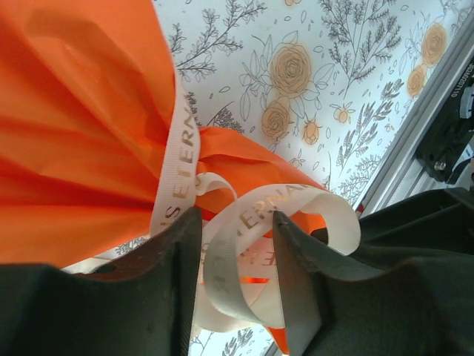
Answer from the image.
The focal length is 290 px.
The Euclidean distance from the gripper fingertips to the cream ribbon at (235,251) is 21 millimeters.
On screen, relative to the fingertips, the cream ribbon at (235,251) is lower.
